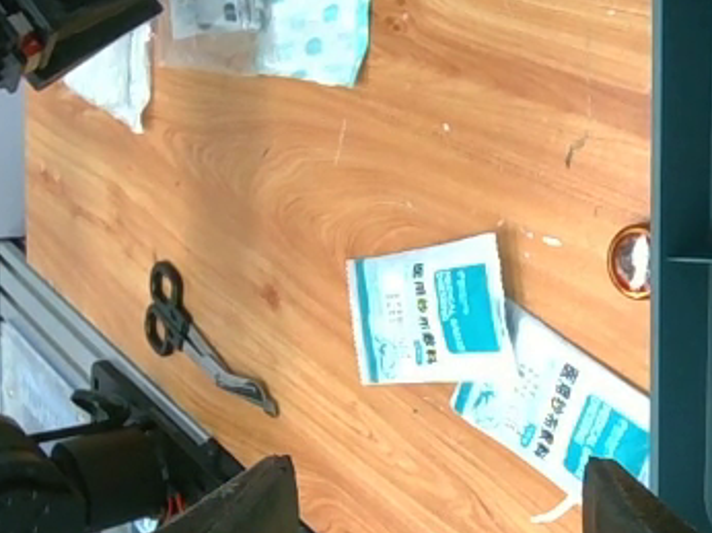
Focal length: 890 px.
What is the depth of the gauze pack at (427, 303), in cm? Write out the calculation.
Real span ≈ 5.8 cm
Edge pixels: (420, 249), (438, 381)
Apparent span = √((438 - 420)² + (381 - 249)²) = 133 px
Distance = focal length × real span / apparent span = 890 × 5.8 / 133 = 38.8 cm
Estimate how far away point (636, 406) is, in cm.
31.7
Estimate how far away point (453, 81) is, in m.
0.355
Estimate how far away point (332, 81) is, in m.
0.406
